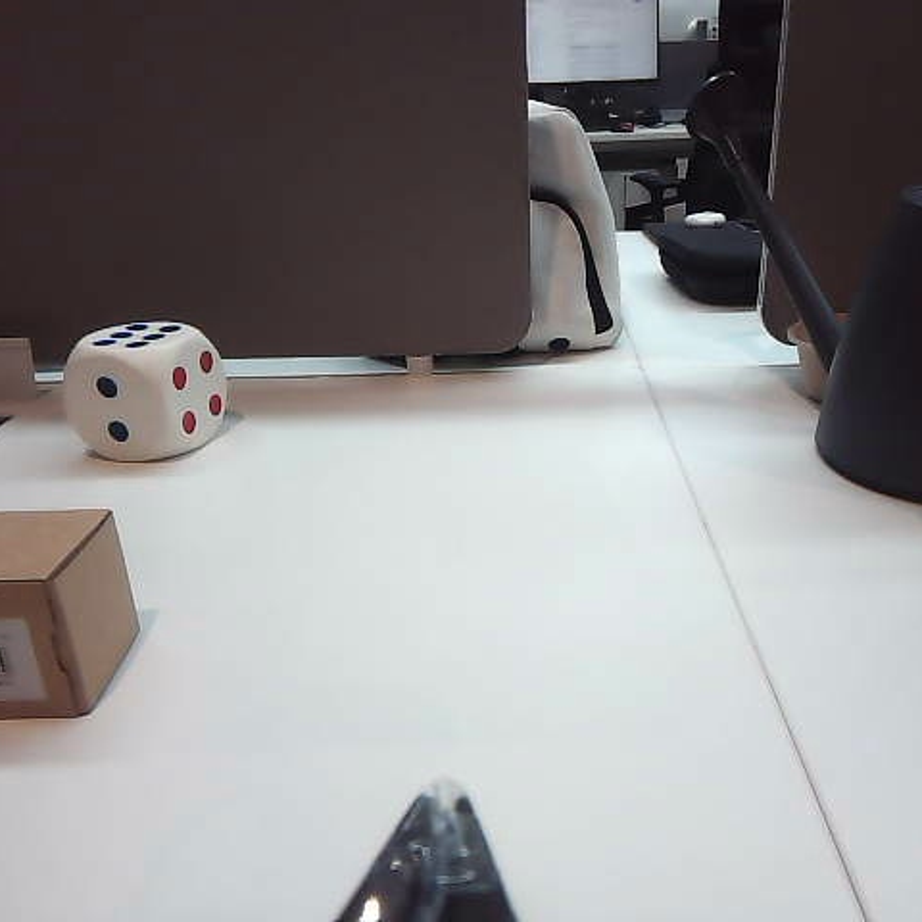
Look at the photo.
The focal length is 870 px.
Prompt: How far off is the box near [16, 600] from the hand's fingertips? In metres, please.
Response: 0.319m.

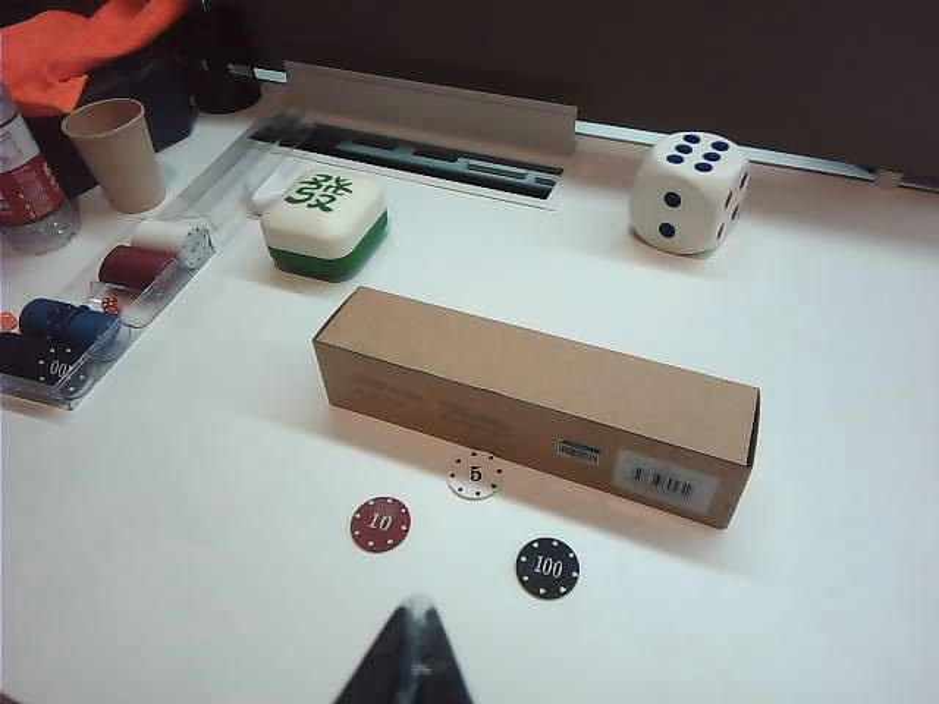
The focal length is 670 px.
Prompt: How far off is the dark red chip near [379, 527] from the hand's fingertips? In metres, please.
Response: 0.350m.

